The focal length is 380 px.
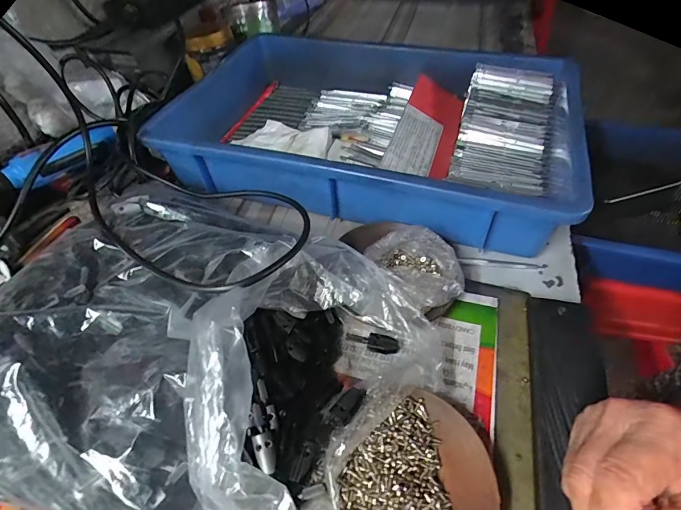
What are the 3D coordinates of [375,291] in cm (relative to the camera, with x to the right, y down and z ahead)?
(2.8, 2.9, 30.2)

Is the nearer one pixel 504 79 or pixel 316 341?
pixel 316 341

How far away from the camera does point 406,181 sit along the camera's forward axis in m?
0.33

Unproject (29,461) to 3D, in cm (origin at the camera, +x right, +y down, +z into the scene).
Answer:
(-17.6, 11.7, 21.5)

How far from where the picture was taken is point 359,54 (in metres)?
0.55

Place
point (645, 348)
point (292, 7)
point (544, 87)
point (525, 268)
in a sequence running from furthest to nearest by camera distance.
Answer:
point (292, 7) > point (645, 348) > point (544, 87) > point (525, 268)

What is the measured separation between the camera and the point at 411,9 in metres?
0.81

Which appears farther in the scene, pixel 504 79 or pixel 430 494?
pixel 504 79

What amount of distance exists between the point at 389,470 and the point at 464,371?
9.9 centimetres

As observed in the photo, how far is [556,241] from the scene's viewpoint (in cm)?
36.5

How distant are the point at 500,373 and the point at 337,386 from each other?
124 millimetres

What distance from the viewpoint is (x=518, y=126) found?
0.44 metres

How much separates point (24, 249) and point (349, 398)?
38.1cm

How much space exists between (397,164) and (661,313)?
42.4 cm

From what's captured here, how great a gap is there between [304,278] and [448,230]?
150mm

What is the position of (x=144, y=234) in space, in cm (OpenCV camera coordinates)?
(-16.0, -1.7, 30.9)

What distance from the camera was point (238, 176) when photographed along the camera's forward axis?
1.327ft

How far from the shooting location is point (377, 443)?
0.791ft

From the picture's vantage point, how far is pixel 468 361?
0.974ft

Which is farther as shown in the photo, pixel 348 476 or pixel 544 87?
pixel 544 87

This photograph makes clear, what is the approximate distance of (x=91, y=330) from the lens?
259 mm

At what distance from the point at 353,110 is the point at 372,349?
0.37 meters

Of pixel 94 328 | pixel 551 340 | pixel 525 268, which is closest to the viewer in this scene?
pixel 94 328
